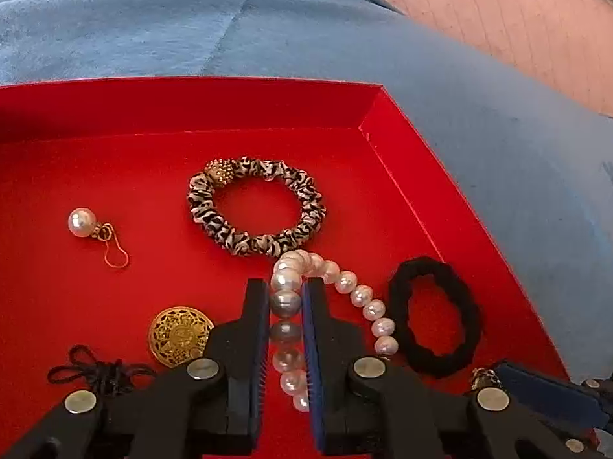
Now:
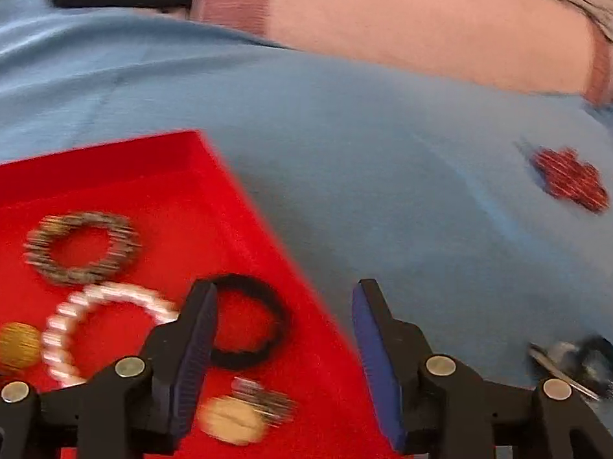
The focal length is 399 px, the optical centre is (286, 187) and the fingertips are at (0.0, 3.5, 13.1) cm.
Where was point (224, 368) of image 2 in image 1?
[428, 372]
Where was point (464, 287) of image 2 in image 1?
[583, 300]
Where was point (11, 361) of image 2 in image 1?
[173, 360]
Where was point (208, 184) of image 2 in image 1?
[383, 151]
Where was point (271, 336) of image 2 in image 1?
[464, 340]
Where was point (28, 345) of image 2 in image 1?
[197, 338]
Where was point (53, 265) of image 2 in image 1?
[224, 226]
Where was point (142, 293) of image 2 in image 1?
[344, 276]
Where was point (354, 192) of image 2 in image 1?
[498, 188]
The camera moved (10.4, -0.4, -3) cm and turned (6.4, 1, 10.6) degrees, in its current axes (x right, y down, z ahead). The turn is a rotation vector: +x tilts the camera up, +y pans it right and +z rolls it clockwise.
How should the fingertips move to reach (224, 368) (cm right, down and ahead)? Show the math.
Match in image 1: (428, 372)
Lens distortion: too large to triangulate
Estimated depth ≈ 17.2 cm
Right of the camera ≈ -2.9 cm
Down from the camera ≈ 8.5 cm
Offset = (right, down, depth) - fingertips = (-2.9, 8.5, 17.2) - (0.0, 3.5, 13.1) = (-2.9, 5.0, 4.1) cm
Between the fingers? no
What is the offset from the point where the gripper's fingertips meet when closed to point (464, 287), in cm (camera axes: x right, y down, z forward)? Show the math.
Match in image 1: (583, 300)
Lens distortion: too large to triangulate
Estimated depth ≈ 24.6 cm
Right of the camera ≈ 12.1 cm
Down from the camera ≈ 6.8 cm
Offset = (right, down, depth) - fingertips = (12.1, 6.8, 24.6) - (0.0, 3.5, 13.1) = (12.1, 3.3, 11.5) cm
Between the fingers? no
